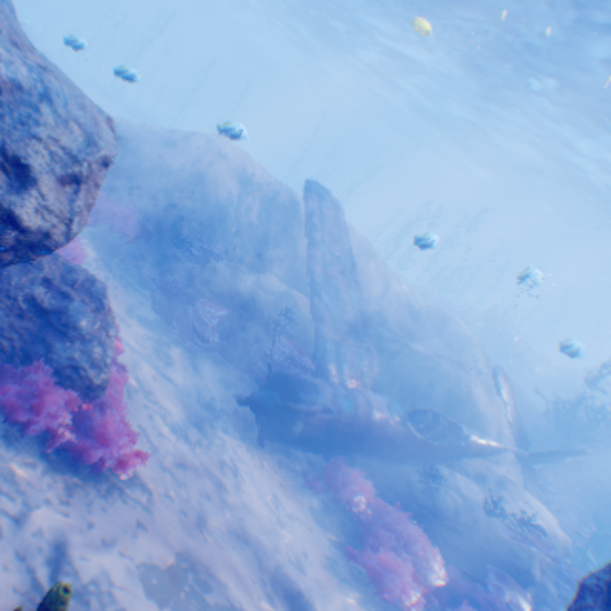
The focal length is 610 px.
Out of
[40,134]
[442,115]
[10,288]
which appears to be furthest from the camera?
[442,115]

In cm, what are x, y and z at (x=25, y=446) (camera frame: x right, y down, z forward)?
(-313, 155, 660)

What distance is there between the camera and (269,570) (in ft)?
28.0

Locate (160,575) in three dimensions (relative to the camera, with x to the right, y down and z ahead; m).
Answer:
(-1.53, 2.76, 6.39)

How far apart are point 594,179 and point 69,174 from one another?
3685 centimetres

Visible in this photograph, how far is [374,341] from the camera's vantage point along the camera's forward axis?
16.5 meters

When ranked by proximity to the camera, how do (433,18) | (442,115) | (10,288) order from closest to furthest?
(10,288)
(433,18)
(442,115)

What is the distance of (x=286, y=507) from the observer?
1068 cm

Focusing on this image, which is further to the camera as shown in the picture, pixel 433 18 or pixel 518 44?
pixel 433 18

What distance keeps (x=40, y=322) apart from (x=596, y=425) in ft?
66.3

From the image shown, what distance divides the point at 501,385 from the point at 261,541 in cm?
1164

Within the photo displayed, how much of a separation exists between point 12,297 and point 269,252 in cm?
1114

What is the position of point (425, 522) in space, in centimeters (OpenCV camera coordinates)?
(241, 447, 1350)

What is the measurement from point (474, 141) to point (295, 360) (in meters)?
38.3

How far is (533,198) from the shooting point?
2165 inches

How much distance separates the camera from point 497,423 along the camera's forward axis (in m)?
17.0

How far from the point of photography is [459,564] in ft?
43.4

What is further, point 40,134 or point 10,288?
point 10,288

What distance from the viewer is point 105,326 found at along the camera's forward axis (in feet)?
25.9

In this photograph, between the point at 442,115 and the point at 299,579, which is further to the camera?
the point at 442,115

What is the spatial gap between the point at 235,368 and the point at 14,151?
908 centimetres

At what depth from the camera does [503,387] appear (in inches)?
745

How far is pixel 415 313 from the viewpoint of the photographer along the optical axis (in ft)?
69.8
